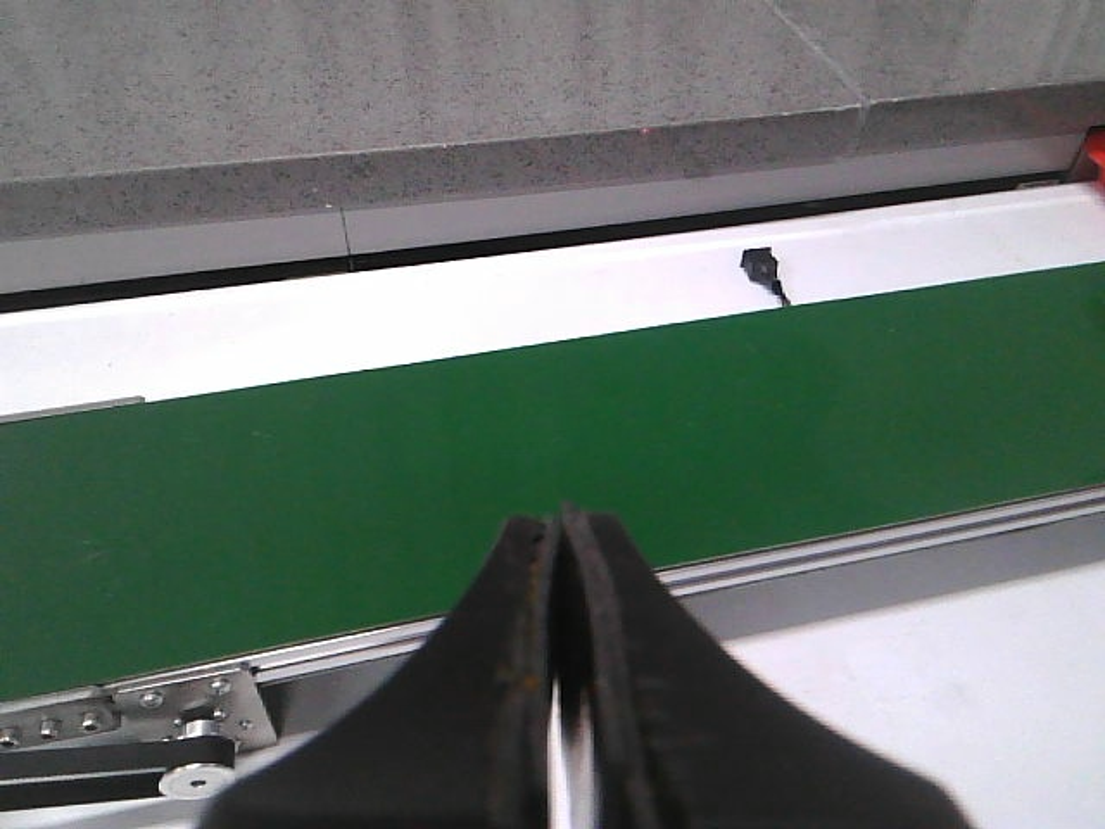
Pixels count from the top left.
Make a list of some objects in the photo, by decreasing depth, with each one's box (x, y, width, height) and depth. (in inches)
- black cable connector: [741, 247, 50, 60], 24.2 in
- green conveyor belt: [0, 264, 1105, 435], 14.5 in

